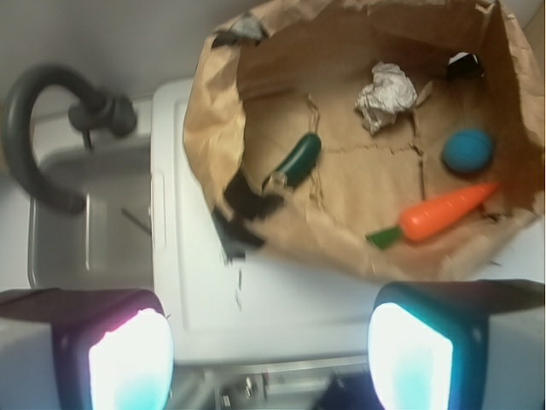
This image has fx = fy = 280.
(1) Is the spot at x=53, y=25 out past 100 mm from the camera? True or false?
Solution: True.
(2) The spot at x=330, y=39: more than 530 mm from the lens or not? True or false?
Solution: False.
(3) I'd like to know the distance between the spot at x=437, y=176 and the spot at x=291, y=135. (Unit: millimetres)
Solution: 144 mm.
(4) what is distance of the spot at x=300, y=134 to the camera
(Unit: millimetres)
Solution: 279 mm.
